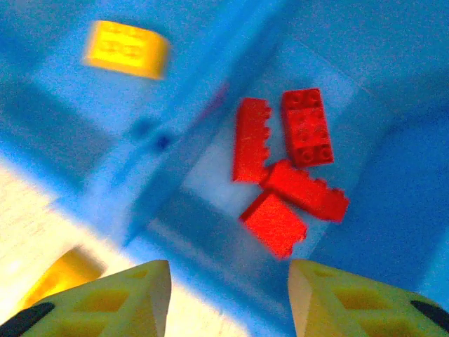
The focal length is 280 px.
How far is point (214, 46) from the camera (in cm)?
12.8
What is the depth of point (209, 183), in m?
0.230
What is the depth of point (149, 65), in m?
0.220
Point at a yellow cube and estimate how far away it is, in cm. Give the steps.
Location: (128, 49)
Edges: (89, 41), (165, 58)
Span in the image = sqrt((165 - 89)^2 + (58 - 41)^2) = 78 px
True span: about 5.9 cm
Depth = focal length * true span / span in the image = 280 * 5.9 / 78 = 21.2 cm
